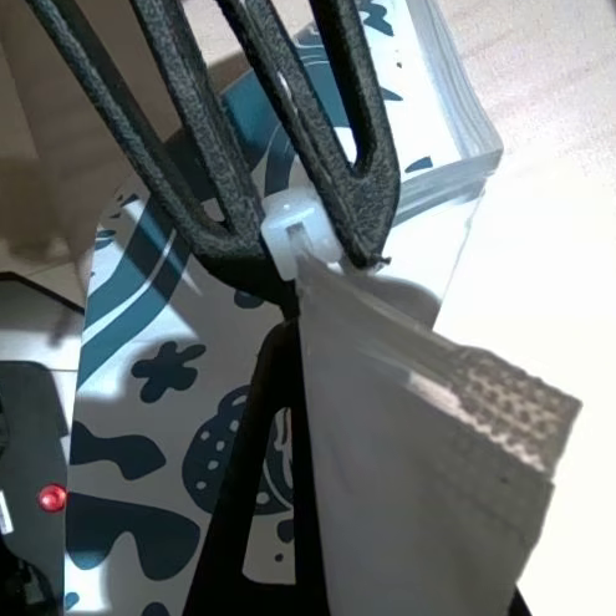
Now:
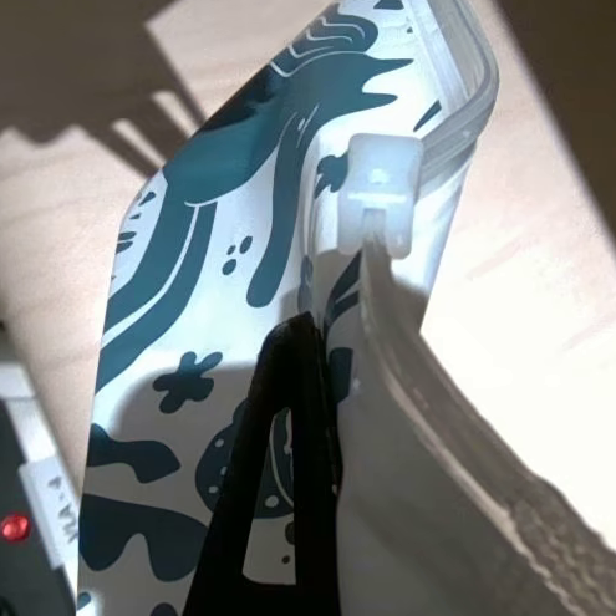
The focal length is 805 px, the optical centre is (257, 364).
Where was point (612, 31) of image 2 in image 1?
out of view
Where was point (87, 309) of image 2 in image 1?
hidden
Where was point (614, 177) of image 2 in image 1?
out of view
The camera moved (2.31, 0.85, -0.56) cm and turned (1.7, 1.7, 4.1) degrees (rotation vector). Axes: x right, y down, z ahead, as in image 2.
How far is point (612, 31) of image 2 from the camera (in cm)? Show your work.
Match in image 1: out of view, so can't triangulate
Estimated depth ≈ 29.9 cm
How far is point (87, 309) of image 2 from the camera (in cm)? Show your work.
Match in image 1: hidden, so can't triangulate
Estimated depth ≈ 27.4 cm
